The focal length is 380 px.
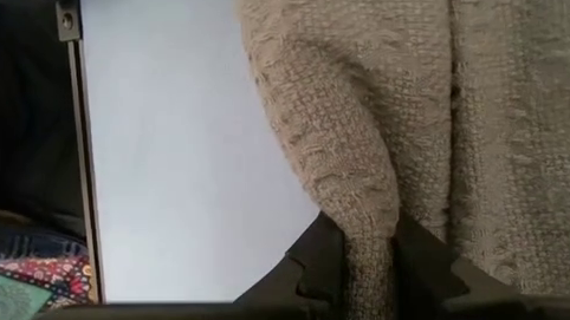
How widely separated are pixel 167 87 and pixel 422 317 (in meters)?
0.172

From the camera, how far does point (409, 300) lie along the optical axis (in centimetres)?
7.3

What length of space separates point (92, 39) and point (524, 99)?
0.232 metres

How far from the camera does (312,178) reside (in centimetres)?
9.1

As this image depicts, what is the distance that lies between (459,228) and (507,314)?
0.074 meters

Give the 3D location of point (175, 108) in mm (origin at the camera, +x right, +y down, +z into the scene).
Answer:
(-54, -26, 198)

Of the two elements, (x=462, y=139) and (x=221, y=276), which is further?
(x=221, y=276)

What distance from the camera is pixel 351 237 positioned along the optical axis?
8.5cm

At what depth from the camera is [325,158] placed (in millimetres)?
92

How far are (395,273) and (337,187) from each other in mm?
23

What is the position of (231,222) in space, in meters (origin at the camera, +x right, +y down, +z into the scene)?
(-0.024, 0.029, 0.179)

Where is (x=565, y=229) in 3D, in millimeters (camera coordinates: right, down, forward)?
(80, 20, 102)

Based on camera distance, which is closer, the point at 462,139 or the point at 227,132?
the point at 462,139

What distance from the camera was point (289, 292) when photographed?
0.200 ft

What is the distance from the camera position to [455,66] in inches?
4.24

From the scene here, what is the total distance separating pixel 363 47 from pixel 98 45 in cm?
18.9

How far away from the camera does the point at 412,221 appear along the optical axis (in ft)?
0.301

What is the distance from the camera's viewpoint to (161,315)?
0.036 m

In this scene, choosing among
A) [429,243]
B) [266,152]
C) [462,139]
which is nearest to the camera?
[429,243]

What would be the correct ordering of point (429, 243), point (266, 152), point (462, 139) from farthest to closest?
point (266, 152)
point (462, 139)
point (429, 243)

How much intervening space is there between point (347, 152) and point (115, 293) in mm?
207

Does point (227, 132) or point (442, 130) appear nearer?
point (442, 130)

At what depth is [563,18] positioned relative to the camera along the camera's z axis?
0.321 ft
